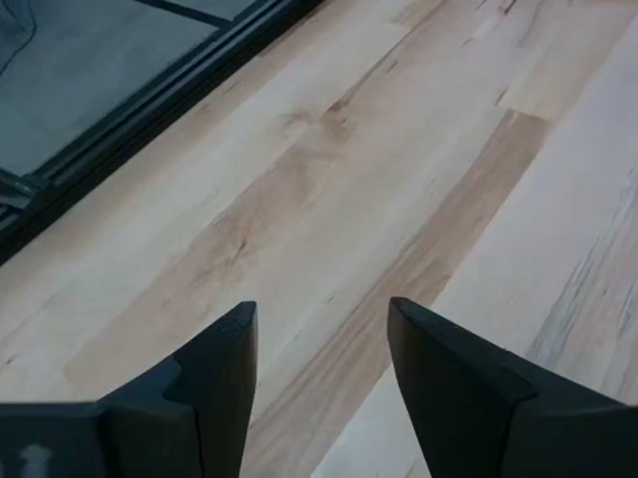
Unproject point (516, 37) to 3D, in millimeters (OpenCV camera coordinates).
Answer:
(142, -146, 326)

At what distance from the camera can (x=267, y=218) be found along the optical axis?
9.99 inches

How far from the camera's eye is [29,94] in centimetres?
192.0

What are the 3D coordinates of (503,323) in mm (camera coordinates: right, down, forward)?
(83, 39, 204)

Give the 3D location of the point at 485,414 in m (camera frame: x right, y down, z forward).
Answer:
(0.025, 0.026, 0.067)

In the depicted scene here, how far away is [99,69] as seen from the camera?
1.960 metres

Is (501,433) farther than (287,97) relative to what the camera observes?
No

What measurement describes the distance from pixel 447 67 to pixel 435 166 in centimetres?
9.8

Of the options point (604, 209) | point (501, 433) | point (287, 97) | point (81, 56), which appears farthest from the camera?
point (81, 56)

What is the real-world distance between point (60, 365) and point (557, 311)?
24.5 cm

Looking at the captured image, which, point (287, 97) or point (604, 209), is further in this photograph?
point (287, 97)

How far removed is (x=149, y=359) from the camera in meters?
0.210

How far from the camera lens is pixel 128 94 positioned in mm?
1806

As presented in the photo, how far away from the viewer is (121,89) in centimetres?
184.0

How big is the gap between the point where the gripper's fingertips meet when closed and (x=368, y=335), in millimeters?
102

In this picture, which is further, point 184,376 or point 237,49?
point 237,49

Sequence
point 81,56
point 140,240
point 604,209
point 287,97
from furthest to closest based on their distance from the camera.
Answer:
point 81,56, point 287,97, point 140,240, point 604,209

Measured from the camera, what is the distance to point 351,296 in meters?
0.219

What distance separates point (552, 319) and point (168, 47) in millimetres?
2181

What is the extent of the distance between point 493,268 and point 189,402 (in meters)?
0.193

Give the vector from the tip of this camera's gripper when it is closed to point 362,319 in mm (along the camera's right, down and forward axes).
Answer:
(20, 19, 102)

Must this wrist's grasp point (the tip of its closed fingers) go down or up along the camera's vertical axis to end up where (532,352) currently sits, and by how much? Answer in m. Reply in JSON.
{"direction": "down", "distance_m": 0.029}

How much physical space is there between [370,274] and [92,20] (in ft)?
8.819

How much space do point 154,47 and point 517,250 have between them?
7.189ft

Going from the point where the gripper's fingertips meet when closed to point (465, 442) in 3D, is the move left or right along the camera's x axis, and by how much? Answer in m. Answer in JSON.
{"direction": "right", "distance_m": 0.024}

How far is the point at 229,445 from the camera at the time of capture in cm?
7.4

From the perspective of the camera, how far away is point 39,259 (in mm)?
254
